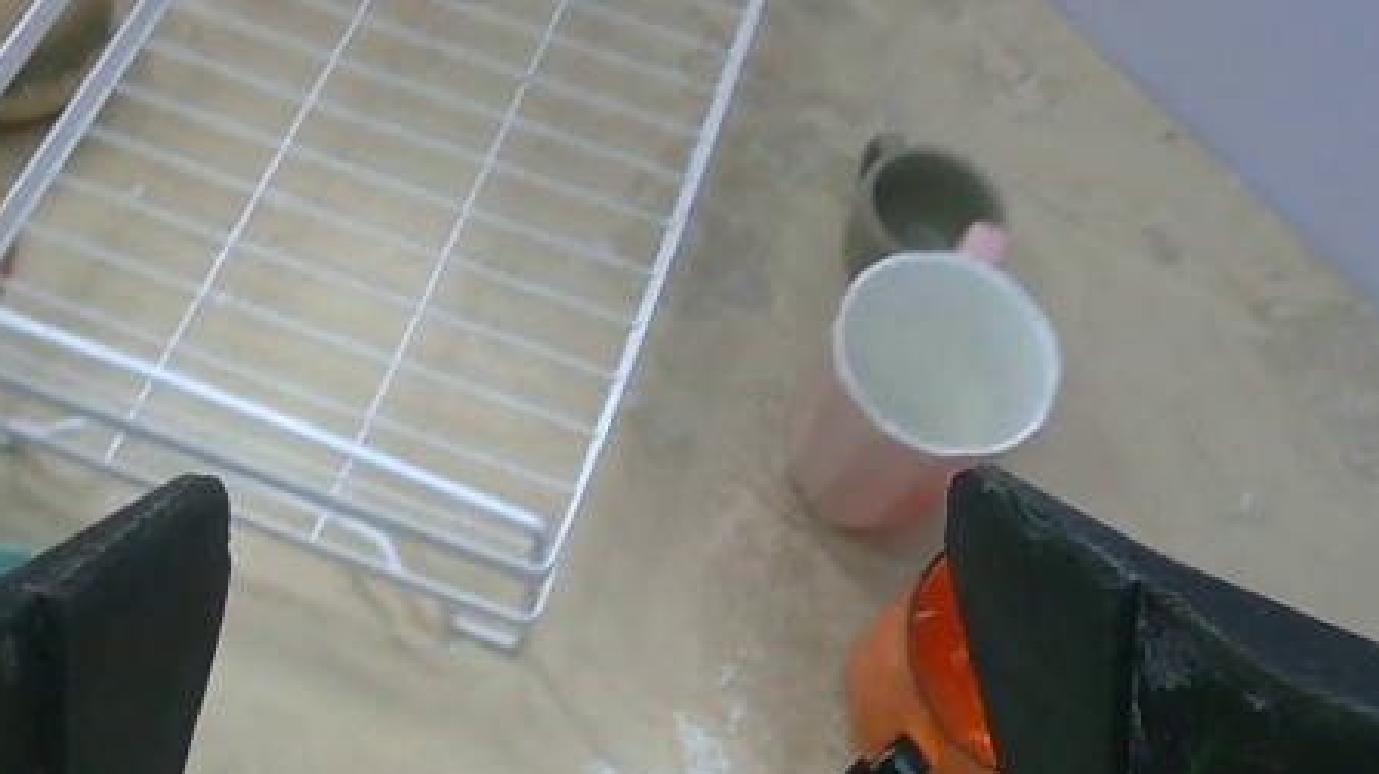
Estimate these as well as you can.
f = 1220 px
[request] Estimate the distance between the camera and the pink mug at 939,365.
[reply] About 475 mm from the camera.
